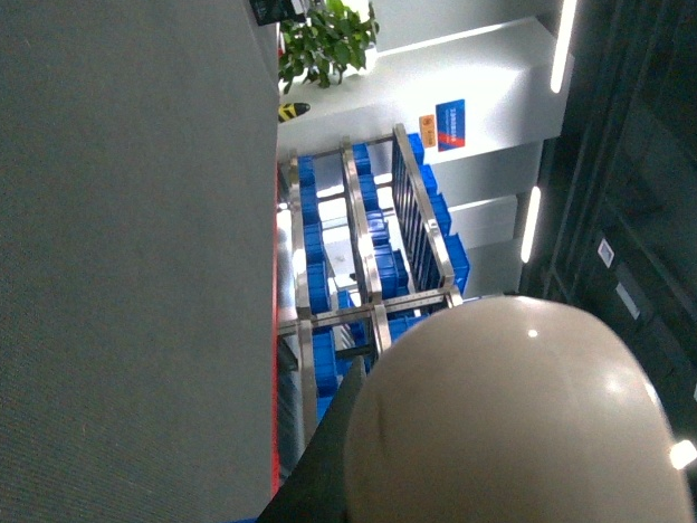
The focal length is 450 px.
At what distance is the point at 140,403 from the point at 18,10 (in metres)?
0.287

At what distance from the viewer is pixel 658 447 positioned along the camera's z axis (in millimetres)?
65

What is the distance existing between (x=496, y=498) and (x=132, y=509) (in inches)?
13.08

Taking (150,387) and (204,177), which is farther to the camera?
(204,177)

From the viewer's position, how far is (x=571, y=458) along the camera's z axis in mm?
63

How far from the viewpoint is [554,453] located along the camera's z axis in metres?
0.064

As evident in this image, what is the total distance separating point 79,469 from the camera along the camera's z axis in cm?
27.2

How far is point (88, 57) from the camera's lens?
1.245 ft

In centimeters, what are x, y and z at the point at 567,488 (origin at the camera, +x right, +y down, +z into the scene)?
(3.1, 3.2, 6.2)

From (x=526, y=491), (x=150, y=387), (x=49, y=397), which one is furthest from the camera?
(x=150, y=387)

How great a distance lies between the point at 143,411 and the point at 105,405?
1.79 inches

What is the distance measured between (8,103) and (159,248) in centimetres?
17.5

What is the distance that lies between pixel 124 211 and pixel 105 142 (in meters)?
0.058

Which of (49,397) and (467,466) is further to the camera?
(49,397)

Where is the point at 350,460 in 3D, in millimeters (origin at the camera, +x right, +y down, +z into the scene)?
(0, 36, 80)

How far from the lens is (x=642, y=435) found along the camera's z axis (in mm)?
65

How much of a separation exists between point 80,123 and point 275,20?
104.4 cm

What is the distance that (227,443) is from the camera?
0.489 metres

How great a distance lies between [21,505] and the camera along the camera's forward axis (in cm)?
23.1

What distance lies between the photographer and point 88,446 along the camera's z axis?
283 mm

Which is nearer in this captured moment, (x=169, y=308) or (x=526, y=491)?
(x=526, y=491)

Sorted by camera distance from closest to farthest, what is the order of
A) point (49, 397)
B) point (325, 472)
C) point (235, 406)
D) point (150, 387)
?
point (325, 472)
point (49, 397)
point (150, 387)
point (235, 406)

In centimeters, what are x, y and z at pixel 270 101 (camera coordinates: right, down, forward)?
(-20.1, -41.6, 117.4)
